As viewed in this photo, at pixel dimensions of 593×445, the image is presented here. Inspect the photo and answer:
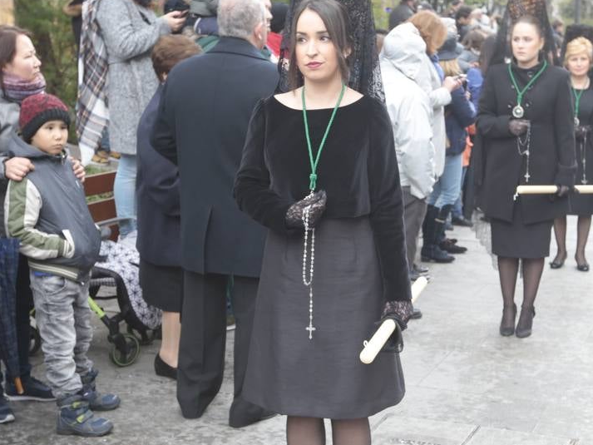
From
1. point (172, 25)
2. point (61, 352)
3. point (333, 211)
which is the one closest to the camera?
point (333, 211)

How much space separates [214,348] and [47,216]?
1.04 metres

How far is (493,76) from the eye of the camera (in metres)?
7.16

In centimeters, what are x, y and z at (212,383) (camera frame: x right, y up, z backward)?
(-41, -79, -560)

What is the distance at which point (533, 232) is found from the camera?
7.07 m

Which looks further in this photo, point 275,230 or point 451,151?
point 451,151

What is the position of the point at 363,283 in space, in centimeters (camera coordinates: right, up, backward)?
(22, -20, -377)

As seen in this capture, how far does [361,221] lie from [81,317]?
7.17 ft

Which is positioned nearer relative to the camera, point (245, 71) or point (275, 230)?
point (275, 230)

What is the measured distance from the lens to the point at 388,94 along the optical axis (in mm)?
7043

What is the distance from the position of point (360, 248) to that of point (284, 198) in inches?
11.9

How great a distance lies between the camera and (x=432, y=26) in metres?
7.88

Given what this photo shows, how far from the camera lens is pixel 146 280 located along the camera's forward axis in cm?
611

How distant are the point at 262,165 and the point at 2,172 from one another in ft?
5.93

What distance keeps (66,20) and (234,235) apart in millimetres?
9670

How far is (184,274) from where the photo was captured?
5.70m

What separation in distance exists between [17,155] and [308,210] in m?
2.07

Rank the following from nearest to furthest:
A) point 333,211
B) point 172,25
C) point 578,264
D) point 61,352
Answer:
1. point 333,211
2. point 61,352
3. point 172,25
4. point 578,264

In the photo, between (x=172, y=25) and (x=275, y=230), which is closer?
(x=275, y=230)

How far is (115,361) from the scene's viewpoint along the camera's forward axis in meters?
6.49

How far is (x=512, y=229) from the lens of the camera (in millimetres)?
7099

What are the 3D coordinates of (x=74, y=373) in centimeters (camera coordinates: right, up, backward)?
(-102, -70, -533)

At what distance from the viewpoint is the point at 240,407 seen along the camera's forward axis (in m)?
5.41
